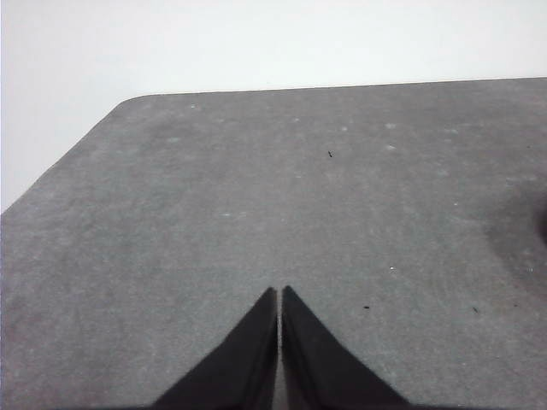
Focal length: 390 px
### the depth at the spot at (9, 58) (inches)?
Looks like 25.8 in.

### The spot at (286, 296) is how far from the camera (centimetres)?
11.2 cm from the camera.

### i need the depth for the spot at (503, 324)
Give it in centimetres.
The depth is 25.3 cm.

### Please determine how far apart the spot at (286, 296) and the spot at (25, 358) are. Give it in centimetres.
approx 22.4 cm

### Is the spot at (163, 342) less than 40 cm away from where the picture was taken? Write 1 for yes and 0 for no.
1

